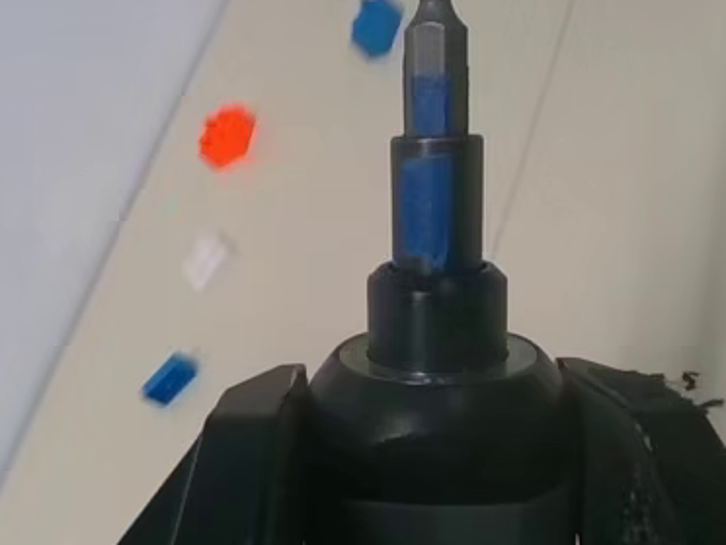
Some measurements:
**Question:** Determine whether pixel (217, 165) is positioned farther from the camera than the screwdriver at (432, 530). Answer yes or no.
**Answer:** Yes

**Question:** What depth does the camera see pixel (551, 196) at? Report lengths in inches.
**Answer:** ~12.5 inches

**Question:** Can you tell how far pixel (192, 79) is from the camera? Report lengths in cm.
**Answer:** ~67.1 centimeters

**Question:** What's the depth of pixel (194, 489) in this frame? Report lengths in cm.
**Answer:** ~7.0 centimeters

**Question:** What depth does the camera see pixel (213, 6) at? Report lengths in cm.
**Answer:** ~68.3 centimeters

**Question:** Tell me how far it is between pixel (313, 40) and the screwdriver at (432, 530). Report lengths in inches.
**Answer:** ~20.8 inches

